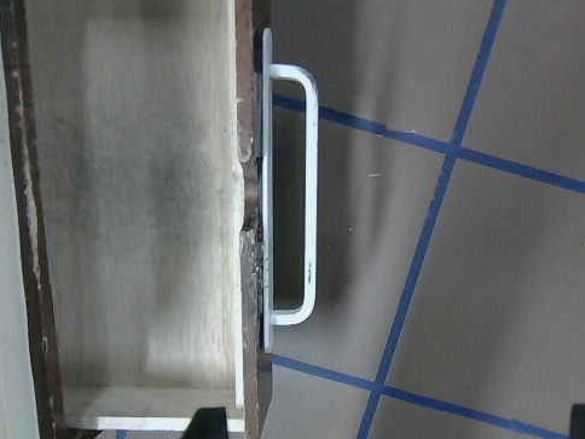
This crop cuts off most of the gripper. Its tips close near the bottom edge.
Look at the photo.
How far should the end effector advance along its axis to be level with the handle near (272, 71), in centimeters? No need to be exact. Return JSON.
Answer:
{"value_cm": 21}
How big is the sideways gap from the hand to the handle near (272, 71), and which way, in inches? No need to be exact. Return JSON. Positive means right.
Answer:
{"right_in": -3}
